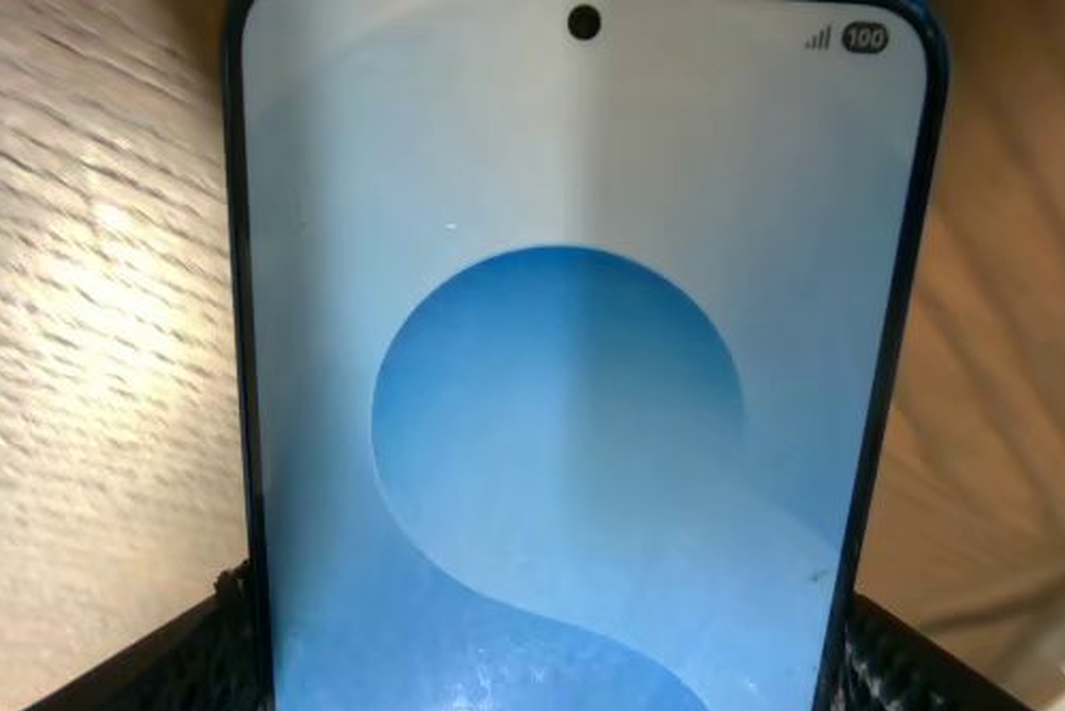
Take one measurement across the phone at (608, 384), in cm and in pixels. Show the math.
Physical span ≈ 7.1 cm
Opposite edges: (242, 384), (891, 384)
Apparent span = 891 - 242 = 649 px
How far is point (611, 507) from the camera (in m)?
0.077
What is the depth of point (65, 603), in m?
0.141
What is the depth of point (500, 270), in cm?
7.0
